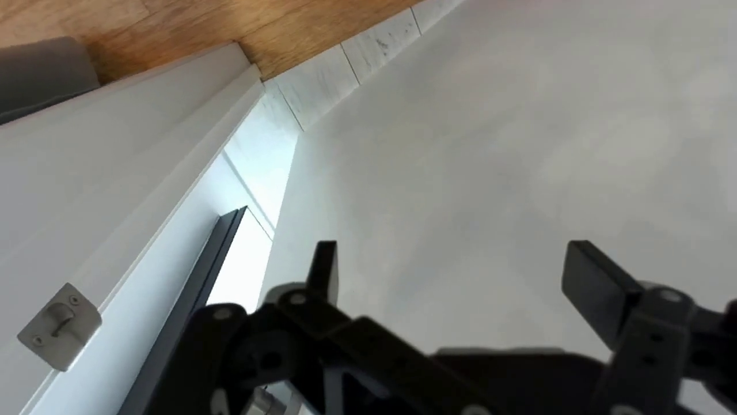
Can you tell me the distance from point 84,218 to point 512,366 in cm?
37.1

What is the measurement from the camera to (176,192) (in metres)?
0.501

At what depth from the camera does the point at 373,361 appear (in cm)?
8.5

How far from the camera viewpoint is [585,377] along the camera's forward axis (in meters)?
0.088

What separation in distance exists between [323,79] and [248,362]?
1093 millimetres

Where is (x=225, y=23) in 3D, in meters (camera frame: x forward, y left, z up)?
(1.042, 0.359, 0.458)

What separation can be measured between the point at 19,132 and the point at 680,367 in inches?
16.99

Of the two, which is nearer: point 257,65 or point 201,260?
point 201,260

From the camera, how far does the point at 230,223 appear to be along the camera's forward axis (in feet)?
2.929

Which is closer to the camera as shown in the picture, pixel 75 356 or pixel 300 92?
pixel 75 356

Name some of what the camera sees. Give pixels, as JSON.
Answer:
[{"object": "handle", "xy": [266, 401]}]

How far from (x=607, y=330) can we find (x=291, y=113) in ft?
3.650

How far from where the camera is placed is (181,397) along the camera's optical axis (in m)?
0.082

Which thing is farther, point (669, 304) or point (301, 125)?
point (301, 125)

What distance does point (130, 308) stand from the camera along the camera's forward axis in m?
0.596

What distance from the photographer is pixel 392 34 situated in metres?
1.088

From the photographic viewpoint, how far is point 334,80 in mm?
1133

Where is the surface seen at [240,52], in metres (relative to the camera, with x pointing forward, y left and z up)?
(1.052, 0.324, 0.390)
